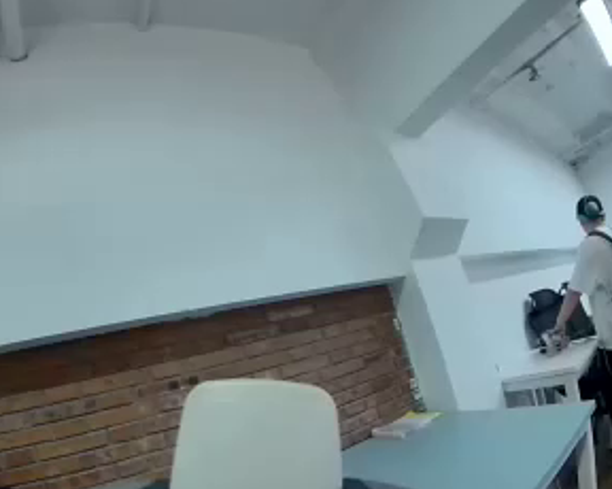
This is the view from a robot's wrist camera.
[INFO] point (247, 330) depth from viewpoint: 1.19 m
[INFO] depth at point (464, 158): 2.56 m
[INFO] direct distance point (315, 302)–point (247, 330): 0.35 m
